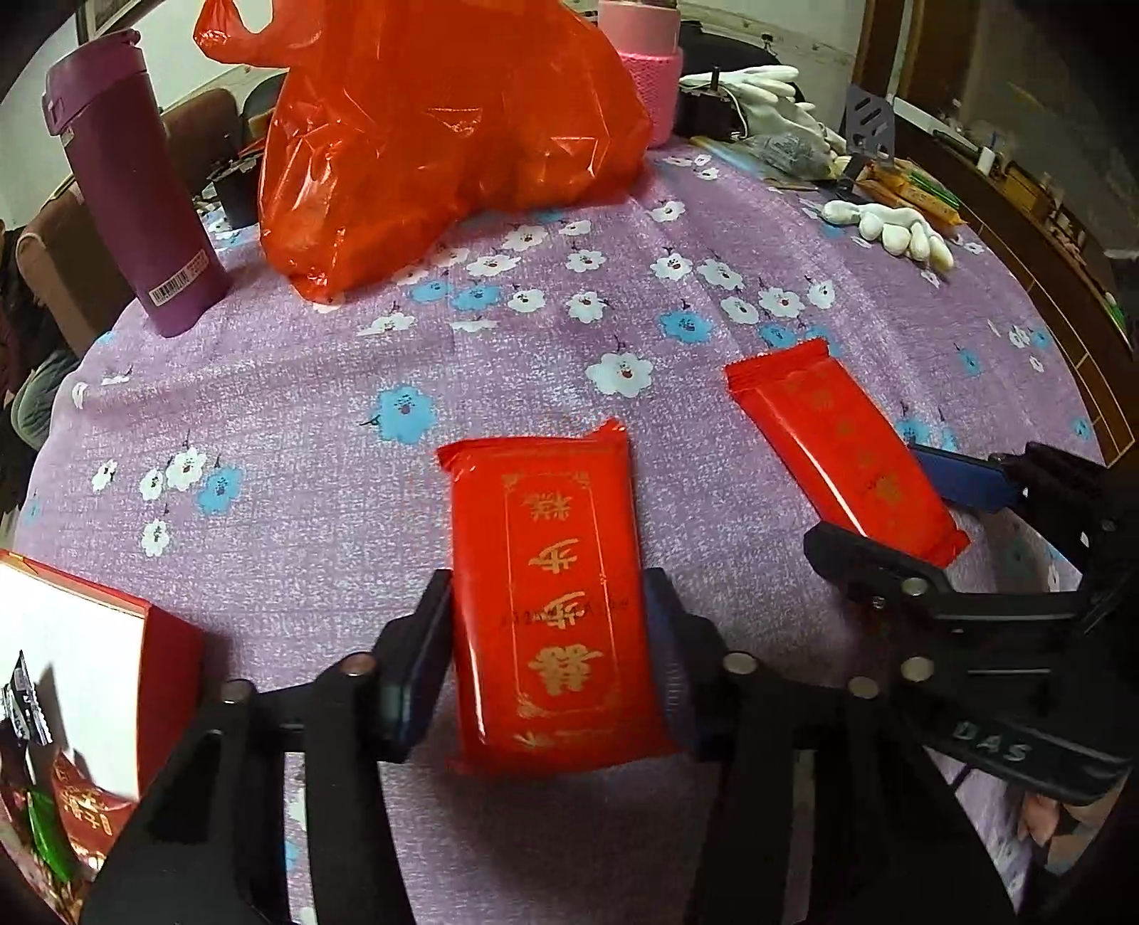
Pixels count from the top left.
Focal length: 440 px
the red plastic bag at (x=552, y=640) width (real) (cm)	4.9
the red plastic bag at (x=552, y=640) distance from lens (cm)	10.4
